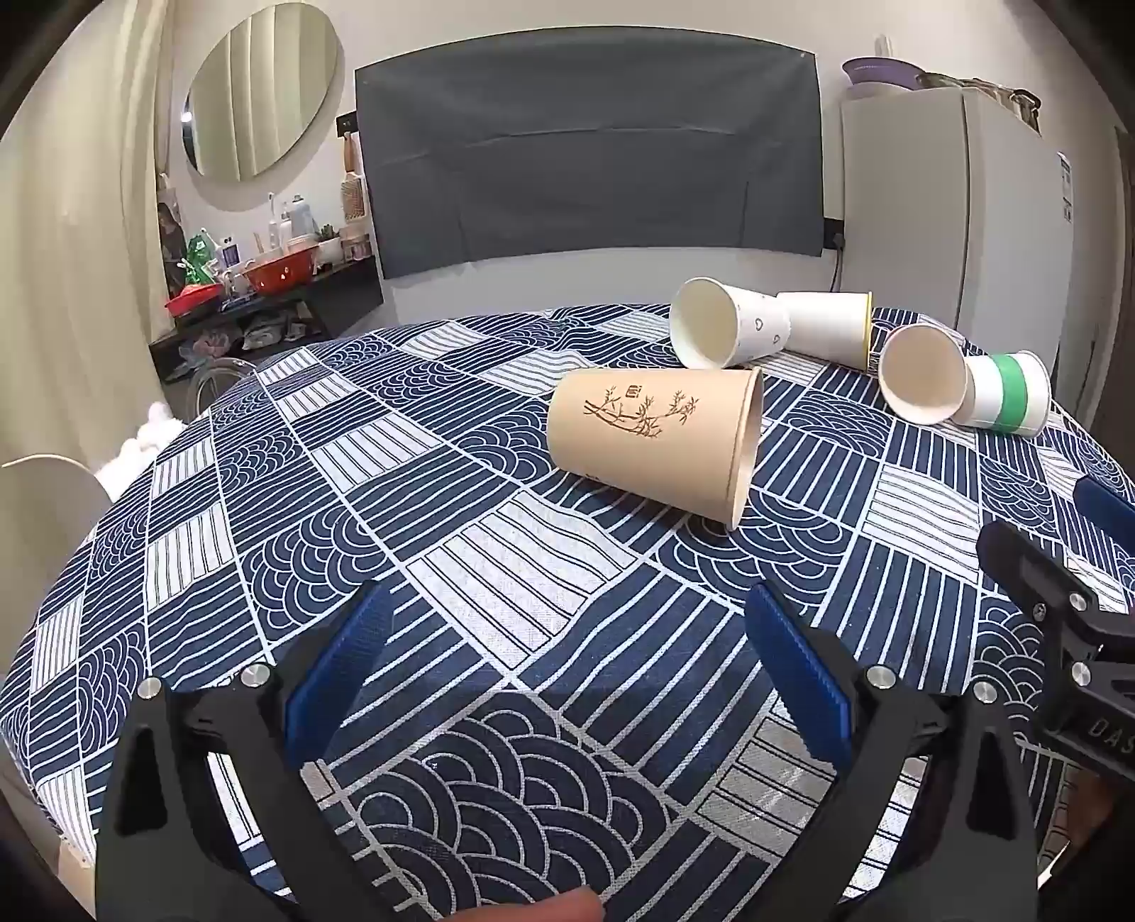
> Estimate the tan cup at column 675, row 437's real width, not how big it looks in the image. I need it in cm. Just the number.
5.3
